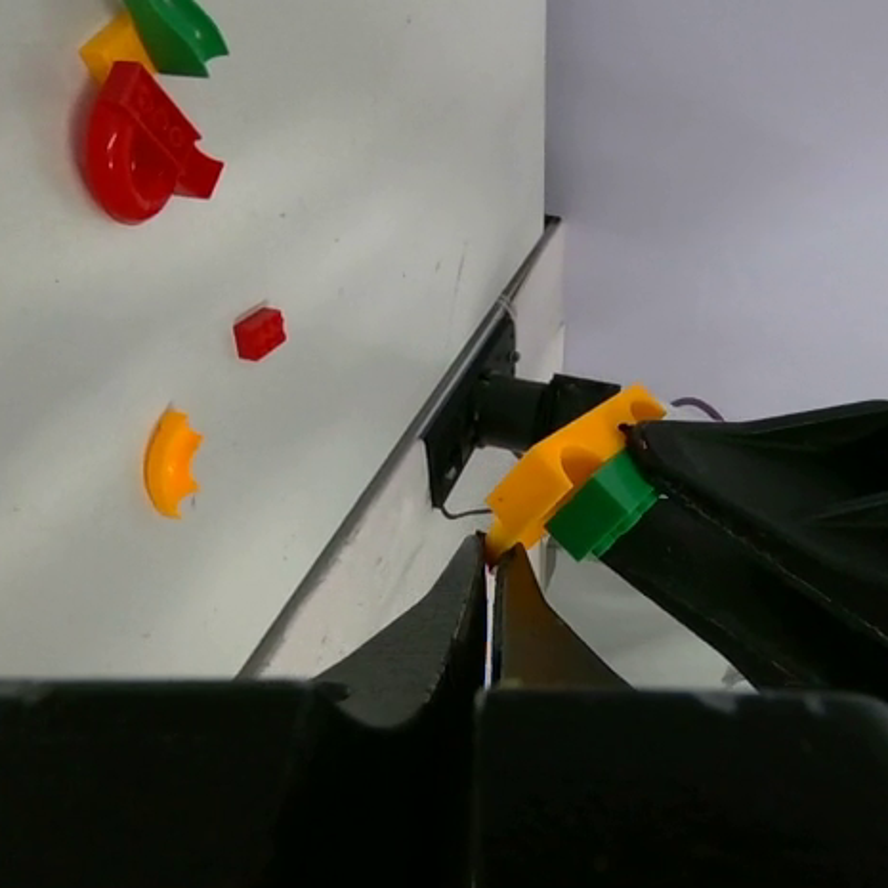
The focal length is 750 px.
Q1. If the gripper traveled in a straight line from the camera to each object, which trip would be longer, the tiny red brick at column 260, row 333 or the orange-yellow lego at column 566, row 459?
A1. The tiny red brick

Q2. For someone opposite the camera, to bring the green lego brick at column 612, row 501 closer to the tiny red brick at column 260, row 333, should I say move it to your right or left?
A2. Right

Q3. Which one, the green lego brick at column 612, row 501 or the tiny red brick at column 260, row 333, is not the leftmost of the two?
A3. The green lego brick

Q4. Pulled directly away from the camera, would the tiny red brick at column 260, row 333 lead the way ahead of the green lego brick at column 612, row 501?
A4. Yes

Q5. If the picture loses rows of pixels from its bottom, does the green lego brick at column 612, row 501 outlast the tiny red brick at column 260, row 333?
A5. No

